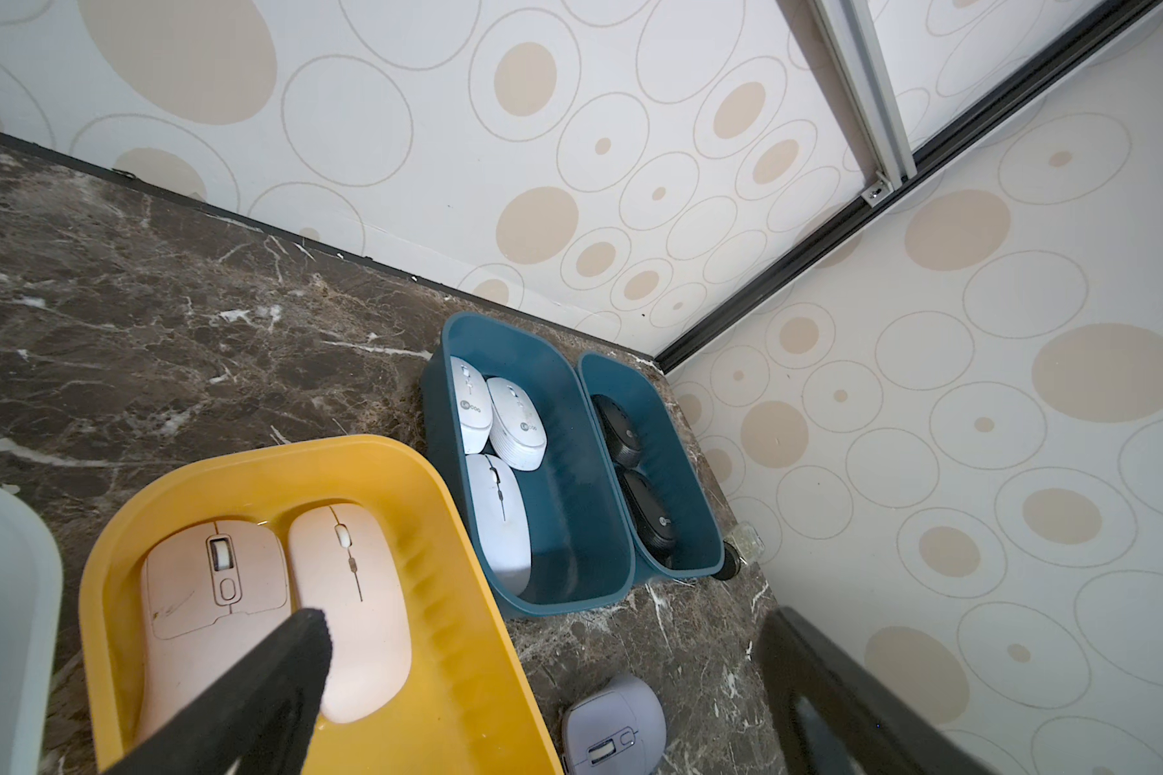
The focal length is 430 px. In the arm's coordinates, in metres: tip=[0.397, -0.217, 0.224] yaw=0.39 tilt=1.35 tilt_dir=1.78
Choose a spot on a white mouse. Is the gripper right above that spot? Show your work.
White mouse: pixel (346, 573)
Spot straight below the gripper: (262, 767)
Gap right in the picture ≈ 0.002 m
Gap up in the picture ≈ 0.079 m
Picture right, in the arm's axes = (cos(yaw), sin(yaw)) = (cos(0.39), sin(0.39)) = (0.925, 0.380)
Picture up, in the arm's axes = (-sin(yaw), cos(yaw)) = (-0.380, 0.925)
Move = gap right · picture right + gap up · picture up = 0.002 · (0.925, 0.380) + 0.079 · (-0.380, 0.925) = (-0.028, 0.074) m
Goal = tip + move = (0.397, -0.217) + (-0.028, 0.074) = (0.369, -0.143) m
Distance to move = √((-0.028)² + 0.074²) = 0.079 m
Lined up (within 0.02 m)? 0.079 ≥ 0.02, so no
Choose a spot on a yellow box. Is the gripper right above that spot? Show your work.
Yellow box: pixel (462, 719)
Spot straight below the gripper: (262, 767)
Gap right in the picture ≈ 0.102 m
Gap up in the picture ≈ 0.029 m
Picture right, in the arm's axes = (cos(yaw), sin(yaw)) = (cos(0.39), sin(0.39)) = (0.925, 0.380)
Picture up, in the arm's axes = (-sin(yaw), cos(yaw)) = (-0.380, 0.925)
Move = gap right · picture right + gap up · picture up = 0.102 · (0.925, 0.380) + 0.029 · (-0.380, 0.925) = (0.083, 0.066) m
Goal = tip + move = (0.397, -0.217) + (0.083, 0.066) = (0.480, -0.151) m
Distance to move = √(0.083² + 0.066²) = 0.106 m
Lined up (within 0.02 m)? 0.106 ≥ 0.02, so no
